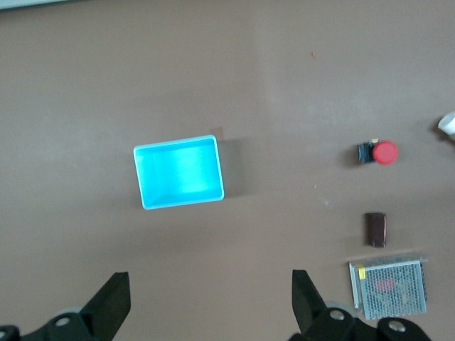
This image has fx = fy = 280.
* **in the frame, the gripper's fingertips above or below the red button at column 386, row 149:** Below.
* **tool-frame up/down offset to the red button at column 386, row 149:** 8 cm up.
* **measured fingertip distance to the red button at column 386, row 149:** 40 cm.
